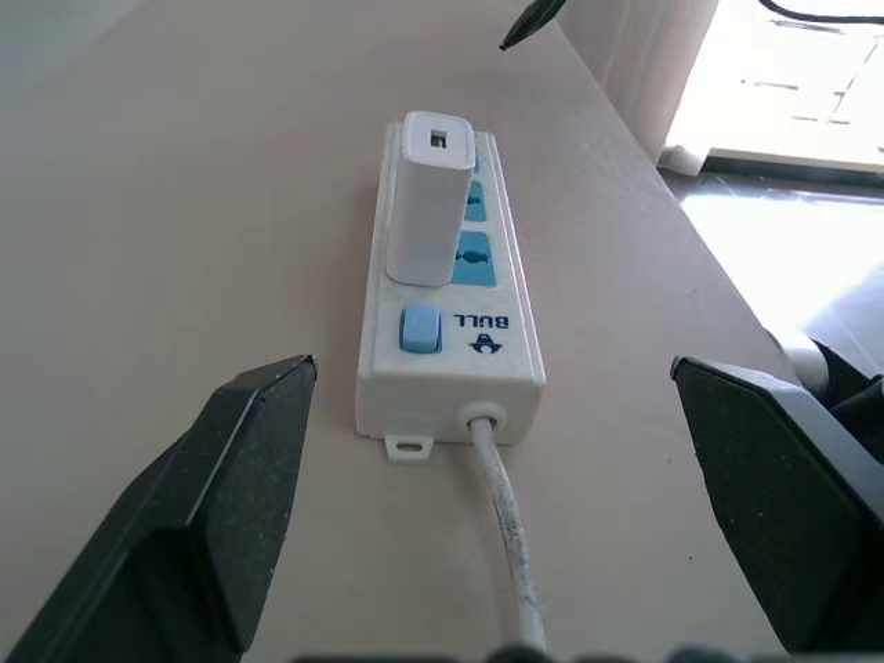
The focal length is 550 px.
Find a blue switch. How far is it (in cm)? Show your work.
Pixel: (419, 329)
Edges: (399, 330), (441, 330)
Size in the image = 441 - 399 = 42 px
Physical size ≈ 1.2 cm
Depth = focal length * physical size / size in the image = 550 * 1.2 / 42 = 15.7 cm
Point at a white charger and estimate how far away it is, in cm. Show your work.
Pixel: (430, 199)
Edges: (407, 283), (443, 115)
Size in the image = sqrt((443 - 407)^2 + (283 - 115)^2) = 172 px
Physical size ≈ 5.4 cm
Depth = focal length * physical size / size in the image = 550 * 5.4 / 172 = 17.3 cm
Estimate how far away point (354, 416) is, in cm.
18.5
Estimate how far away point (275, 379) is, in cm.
8.3
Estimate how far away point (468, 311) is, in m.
0.176
